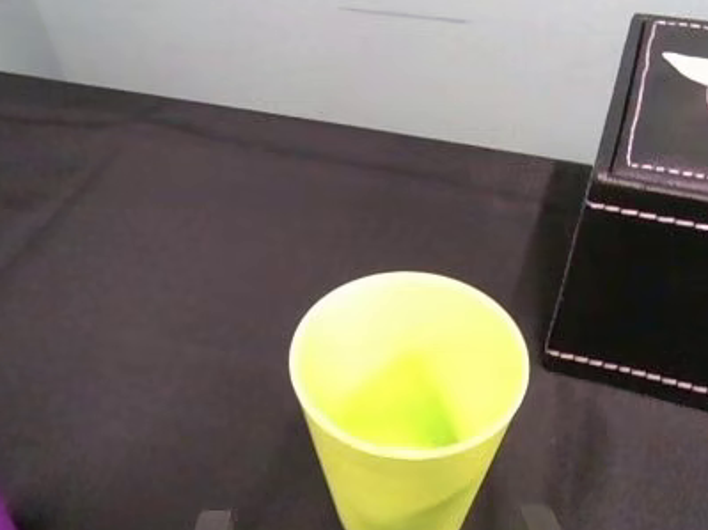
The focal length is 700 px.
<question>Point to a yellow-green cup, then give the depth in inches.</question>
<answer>x=410, y=410, 9.4 in</answer>
